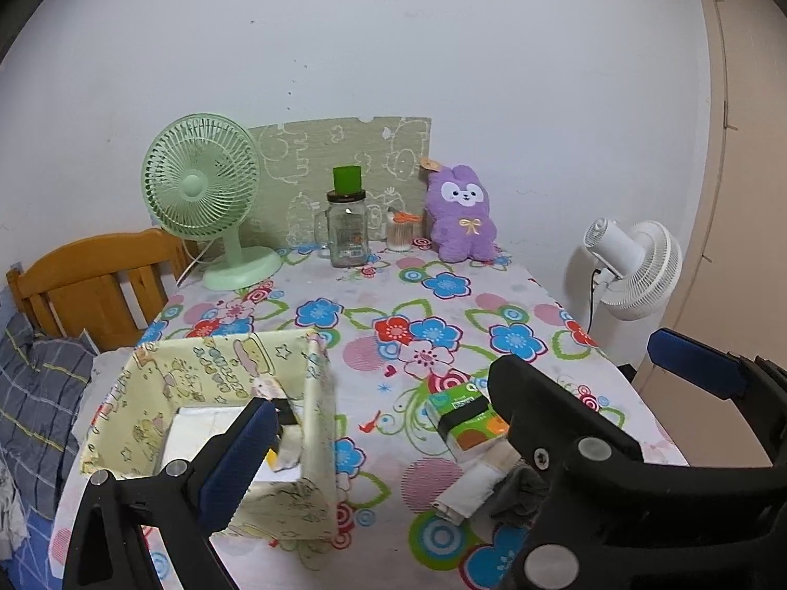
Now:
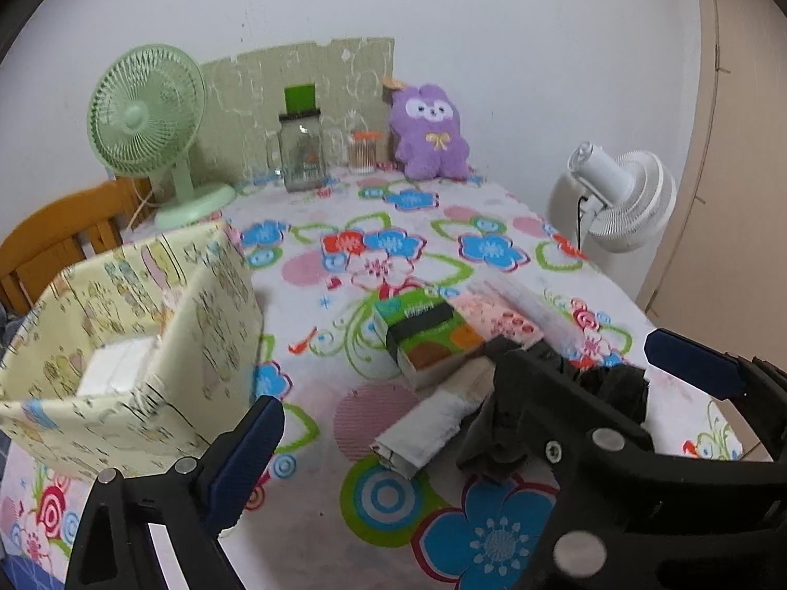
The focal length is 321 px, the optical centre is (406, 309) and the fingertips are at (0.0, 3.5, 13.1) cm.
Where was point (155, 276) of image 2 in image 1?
[245, 364]
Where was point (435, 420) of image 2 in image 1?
[476, 486]
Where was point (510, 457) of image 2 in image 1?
[527, 511]
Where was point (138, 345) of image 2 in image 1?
[224, 416]
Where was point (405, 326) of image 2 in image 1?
[453, 415]
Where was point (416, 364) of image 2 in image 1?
[463, 446]
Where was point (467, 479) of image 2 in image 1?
[495, 524]
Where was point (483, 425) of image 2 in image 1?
[510, 490]
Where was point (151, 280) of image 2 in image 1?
[240, 367]
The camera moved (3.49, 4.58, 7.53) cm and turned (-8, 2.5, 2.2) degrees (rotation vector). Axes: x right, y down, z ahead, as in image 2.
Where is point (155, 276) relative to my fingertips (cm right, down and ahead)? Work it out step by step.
In image 1: (245, 364)
Lens distortion: too large to triangulate
Estimated depth ≈ 19.1 cm
Right of the camera ≈ -19.6 cm
Down from the camera ≈ -2.6 cm
From the fingertips = (right, down, depth) - fingertips = (-19.6, -2.6, 19.1) - (0.0, 3.5, 13.1) = (-19.6, -6.1, 6.0) cm
Would the fingertips close on that exact spot? no
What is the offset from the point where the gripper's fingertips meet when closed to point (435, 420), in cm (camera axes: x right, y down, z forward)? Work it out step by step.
In image 1: (476, 486)
Lens distortion: too large to triangulate
Estimated depth ≈ 16.8 cm
Right of the camera ≈ 1.6 cm
Down from the camera ≈ 6.1 cm
From the fingertips = (right, down, depth) - fingertips = (1.6, 6.1, 16.8) - (0.0, 3.5, 13.1) = (1.6, 2.6, 3.7) cm
Would the fingertips close on that exact spot? no
